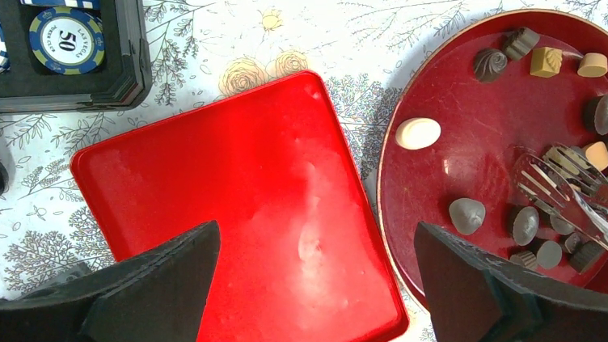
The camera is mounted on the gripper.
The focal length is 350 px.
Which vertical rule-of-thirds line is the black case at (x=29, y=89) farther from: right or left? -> Right
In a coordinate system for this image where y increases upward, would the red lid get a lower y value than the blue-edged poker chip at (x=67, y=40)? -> Yes
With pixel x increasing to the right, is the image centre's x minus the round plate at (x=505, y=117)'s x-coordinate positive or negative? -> Negative
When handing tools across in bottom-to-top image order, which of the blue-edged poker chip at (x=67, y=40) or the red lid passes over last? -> The blue-edged poker chip
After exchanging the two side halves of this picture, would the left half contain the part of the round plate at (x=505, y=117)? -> Yes
